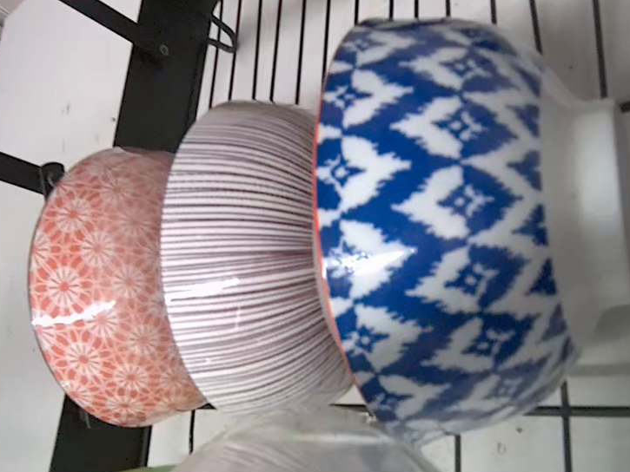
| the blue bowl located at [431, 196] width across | 4.9 cm |
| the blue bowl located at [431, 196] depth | 12.3 cm |
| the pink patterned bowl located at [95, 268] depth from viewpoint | 21.1 cm |
